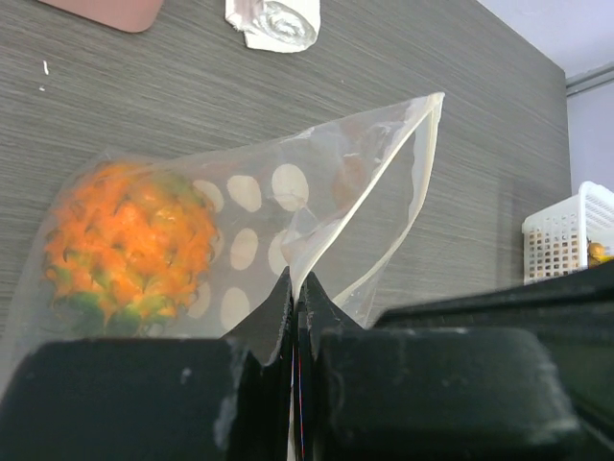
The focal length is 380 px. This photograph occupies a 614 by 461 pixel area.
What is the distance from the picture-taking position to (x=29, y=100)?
10.83 inches

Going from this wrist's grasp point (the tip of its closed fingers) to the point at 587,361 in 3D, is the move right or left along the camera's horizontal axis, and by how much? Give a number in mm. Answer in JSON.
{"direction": "right", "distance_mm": 71}

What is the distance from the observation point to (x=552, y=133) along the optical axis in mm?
728

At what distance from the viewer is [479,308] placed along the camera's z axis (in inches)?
4.35

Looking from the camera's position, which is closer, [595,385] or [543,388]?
[543,388]

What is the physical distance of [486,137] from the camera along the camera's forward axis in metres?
0.599

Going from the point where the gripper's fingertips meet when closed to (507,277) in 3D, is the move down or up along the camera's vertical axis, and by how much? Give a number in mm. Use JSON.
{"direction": "down", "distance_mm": 51}

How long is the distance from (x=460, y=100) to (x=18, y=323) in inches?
23.40

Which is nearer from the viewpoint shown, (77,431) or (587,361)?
(77,431)

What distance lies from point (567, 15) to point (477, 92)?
252mm

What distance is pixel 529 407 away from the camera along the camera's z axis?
0.099 ft

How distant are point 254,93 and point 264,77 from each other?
0.077 feet

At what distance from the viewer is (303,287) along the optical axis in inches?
5.08

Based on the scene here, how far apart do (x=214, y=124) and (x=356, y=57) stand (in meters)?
0.217

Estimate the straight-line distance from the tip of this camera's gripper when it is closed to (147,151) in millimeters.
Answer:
230

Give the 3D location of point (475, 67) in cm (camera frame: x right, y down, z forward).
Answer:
(27.2, -26.7, 60.7)

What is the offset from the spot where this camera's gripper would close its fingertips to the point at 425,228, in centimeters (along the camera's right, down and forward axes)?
(15.7, -2.4, 34.2)

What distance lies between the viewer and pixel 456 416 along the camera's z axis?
0.030 m

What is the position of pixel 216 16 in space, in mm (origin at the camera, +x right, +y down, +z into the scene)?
(-90, -211, 365)

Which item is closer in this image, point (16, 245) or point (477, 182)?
point (16, 245)

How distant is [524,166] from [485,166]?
119 millimetres

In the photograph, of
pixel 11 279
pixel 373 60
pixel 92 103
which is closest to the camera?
pixel 11 279

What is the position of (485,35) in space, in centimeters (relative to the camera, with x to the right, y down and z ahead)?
(30.4, -33.7, 63.6)

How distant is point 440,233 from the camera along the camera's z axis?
1.663 feet

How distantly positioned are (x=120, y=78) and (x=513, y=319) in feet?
1.099

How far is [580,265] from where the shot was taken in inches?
20.14

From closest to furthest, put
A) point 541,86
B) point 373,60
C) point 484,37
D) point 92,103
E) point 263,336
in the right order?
point 263,336
point 92,103
point 373,60
point 484,37
point 541,86
